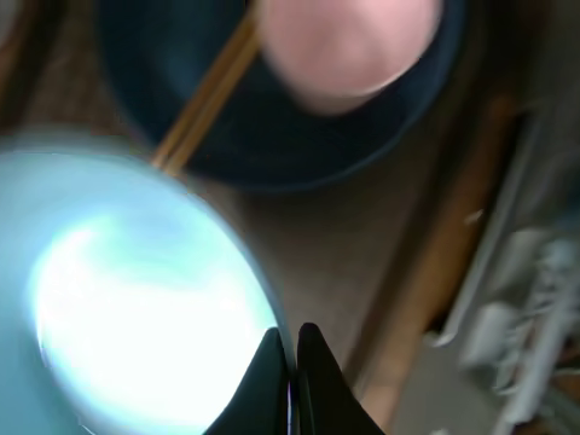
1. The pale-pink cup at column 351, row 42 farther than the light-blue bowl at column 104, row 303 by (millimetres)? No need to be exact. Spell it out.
forty-one millimetres
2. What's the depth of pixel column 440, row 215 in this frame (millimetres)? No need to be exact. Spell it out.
two hundred fifty-two millimetres
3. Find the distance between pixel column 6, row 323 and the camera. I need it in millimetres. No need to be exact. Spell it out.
one hundred twenty-nine millimetres
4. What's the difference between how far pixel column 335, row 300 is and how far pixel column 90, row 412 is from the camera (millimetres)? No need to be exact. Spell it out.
one hundred twenty-four millimetres
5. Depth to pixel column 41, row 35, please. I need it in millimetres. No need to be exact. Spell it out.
two hundred sixty-seven millimetres
